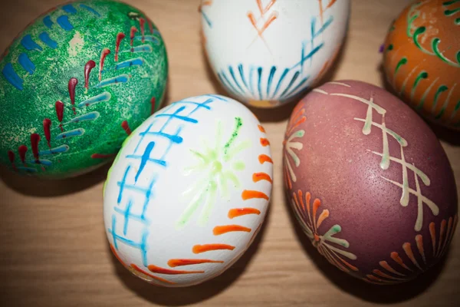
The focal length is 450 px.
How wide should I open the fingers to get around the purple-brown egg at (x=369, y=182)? 1.7 inches
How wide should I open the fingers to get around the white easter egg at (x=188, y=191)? 1.7 inches
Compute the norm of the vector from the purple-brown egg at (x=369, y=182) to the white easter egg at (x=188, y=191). 1.9 inches
